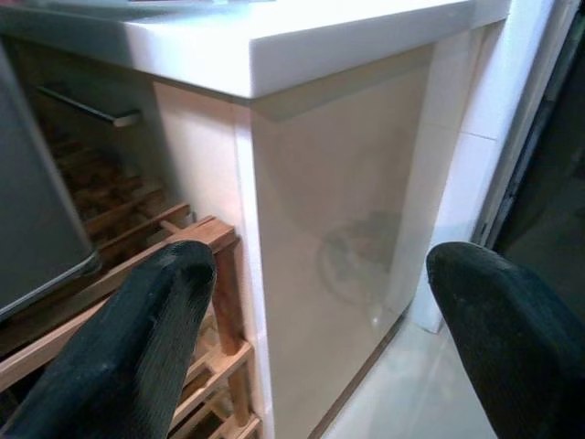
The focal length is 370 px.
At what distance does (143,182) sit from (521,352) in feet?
1.391

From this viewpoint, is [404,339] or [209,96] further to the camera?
[404,339]

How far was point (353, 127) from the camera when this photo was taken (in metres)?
0.370

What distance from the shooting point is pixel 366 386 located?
2.910 feet

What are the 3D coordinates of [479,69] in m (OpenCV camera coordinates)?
(0.318, -0.260, 0.637)

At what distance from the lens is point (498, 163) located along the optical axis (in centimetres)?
73.6

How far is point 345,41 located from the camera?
288mm

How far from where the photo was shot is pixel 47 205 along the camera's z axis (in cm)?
25.1

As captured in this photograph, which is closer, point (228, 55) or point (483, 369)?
point (483, 369)

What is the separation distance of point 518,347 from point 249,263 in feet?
1.044

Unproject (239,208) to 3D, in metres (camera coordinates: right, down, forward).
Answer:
(-0.051, -0.010, 0.336)

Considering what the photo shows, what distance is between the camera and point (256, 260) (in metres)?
0.361

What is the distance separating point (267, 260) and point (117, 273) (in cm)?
13.3

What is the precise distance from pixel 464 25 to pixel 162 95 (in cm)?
40.0

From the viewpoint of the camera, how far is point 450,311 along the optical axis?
0.303 ft

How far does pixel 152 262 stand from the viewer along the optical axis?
80mm

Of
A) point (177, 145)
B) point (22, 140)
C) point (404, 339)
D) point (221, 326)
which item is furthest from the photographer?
point (404, 339)

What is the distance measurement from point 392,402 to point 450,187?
50.9cm

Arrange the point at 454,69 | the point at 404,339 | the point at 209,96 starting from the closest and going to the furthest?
1. the point at 209,96
2. the point at 454,69
3. the point at 404,339

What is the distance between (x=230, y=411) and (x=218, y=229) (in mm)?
377

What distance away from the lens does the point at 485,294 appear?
76 millimetres

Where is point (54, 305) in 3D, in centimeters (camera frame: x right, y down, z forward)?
(-18.8, 6.7, 28.7)

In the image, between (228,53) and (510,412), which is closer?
(510,412)
